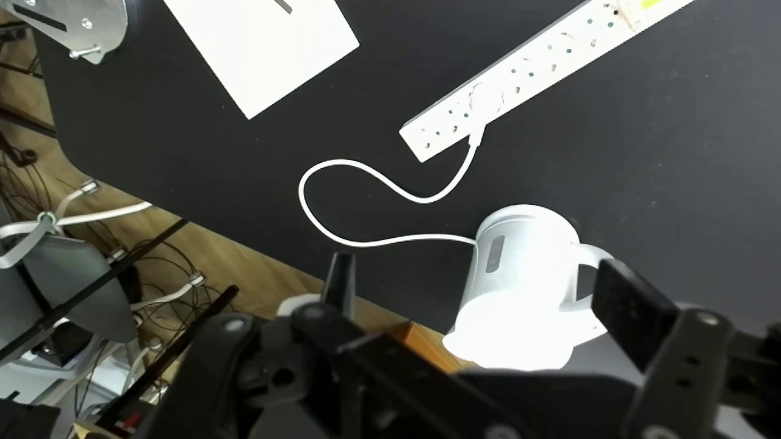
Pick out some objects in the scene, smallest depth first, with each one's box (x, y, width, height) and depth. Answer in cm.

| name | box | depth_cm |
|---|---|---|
| white power strip | [400, 0, 293, 162] | 44.0 |
| white electric kettle | [443, 205, 169, 166] | 44.9 |
| white paper sheet | [165, 0, 194, 118] | 59.3 |
| gray office chair | [22, 235, 115, 108] | 168.8 |

